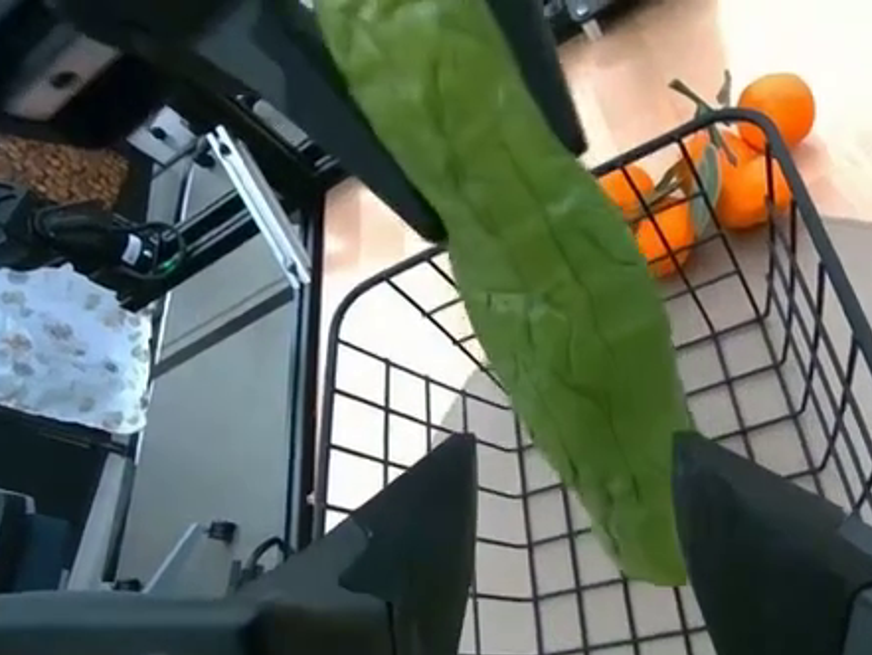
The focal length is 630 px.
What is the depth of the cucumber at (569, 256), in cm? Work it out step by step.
Real size: about 3.7 cm
Edge pixels: (466, 310), (627, 226)
Apparent size = sqrt((627 - 466)^2 + (310 - 226)^2) = 182 px
Depth = focal length * real size / apparent size = 630 * 3.7 / 182 = 12.8 cm
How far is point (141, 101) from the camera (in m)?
0.174
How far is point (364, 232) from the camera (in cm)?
58.3
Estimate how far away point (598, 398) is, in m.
0.133
